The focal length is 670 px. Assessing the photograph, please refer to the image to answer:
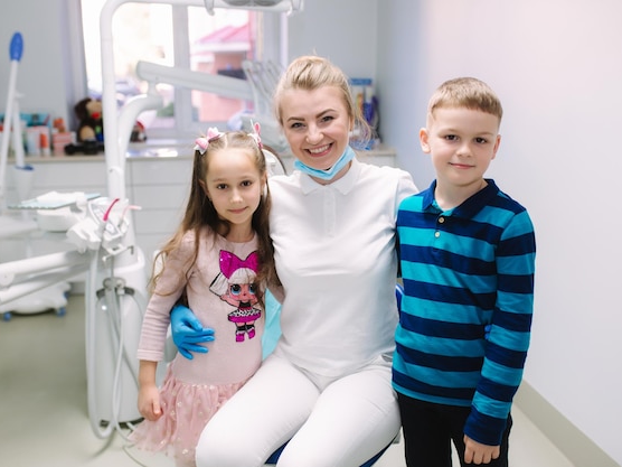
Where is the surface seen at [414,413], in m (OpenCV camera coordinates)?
(0.20, 0.36, 1.32)

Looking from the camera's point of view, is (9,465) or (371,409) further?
(9,465)

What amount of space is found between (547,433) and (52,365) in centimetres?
200

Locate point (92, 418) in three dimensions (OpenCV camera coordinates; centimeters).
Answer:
(-69, 58, 210)

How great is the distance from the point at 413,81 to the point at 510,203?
221 centimetres

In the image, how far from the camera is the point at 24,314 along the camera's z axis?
3.43 metres

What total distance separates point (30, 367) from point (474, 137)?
234cm

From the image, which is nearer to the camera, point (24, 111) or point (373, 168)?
point (373, 168)

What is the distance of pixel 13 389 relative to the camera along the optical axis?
2648 millimetres

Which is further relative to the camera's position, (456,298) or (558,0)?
(558,0)

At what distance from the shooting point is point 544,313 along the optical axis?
221 centimetres

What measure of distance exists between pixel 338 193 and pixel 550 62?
99 centimetres

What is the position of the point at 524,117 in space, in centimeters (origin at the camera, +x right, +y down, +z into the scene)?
(71, -39, 223)

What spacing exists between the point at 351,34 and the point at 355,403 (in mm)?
3069

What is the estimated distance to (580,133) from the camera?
1.92 meters

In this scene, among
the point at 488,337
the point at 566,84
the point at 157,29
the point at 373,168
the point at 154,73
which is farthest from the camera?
the point at 157,29

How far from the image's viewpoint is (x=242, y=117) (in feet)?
10.8

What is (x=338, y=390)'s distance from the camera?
53.3 inches

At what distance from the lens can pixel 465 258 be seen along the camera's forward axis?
120 cm

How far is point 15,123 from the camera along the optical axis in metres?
3.21

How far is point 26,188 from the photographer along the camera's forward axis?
3327mm

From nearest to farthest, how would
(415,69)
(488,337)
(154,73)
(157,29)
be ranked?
1. (488,337)
2. (154,73)
3. (415,69)
4. (157,29)

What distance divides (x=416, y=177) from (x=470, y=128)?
84.8 inches
